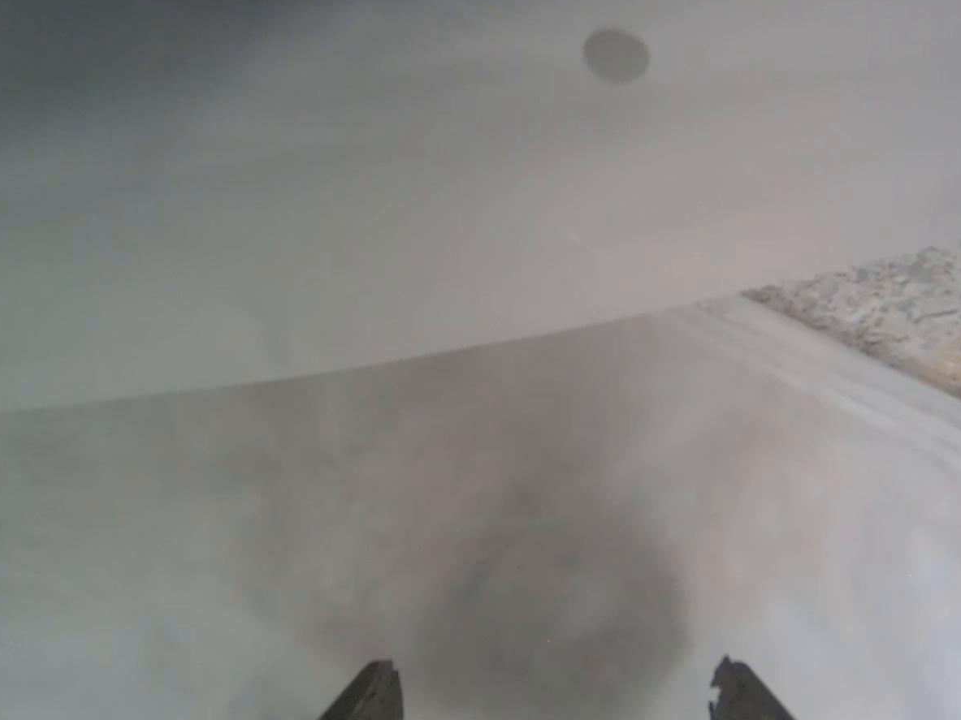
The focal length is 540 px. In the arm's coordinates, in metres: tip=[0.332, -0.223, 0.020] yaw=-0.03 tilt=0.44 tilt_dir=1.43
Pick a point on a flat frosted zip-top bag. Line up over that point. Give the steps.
Flat frosted zip-top bag: pixel (895, 538)
Spot straight below the gripper: (556, 659)
Offset right in the image ≈ 0.064 m
Offset up in the image ≈ 0.020 m
Image right, in the arm's axes = (cos(yaw), sin(yaw)) = (cos(-0.03), sin(-0.03)) = (1.000, -0.030)
Image up, in the arm's axes = (-sin(yaw), cos(yaw)) = (0.030, 1.000)
Move = offset right × image right + offset up × image up = 0.064 × (1.000, -0.030) + 0.020 × (0.030, 1.000) = (0.065, 0.018) m
Target = tip + move = (0.332, -0.223) + (0.065, 0.018) = (0.397, -0.205) m
Length of the move = √(0.065² + 0.018²) = 0.067 m
Lined up before moving (within 0.02 m)? 0.067 ≥ 0.02, so no
